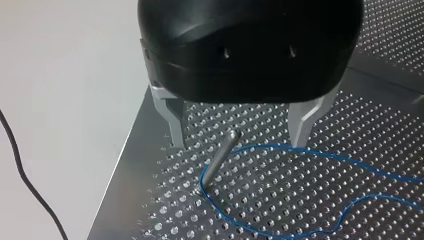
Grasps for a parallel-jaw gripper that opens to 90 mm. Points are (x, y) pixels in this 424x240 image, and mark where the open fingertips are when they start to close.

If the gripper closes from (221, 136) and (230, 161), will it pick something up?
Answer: Yes

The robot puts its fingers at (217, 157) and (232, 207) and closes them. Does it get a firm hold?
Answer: No

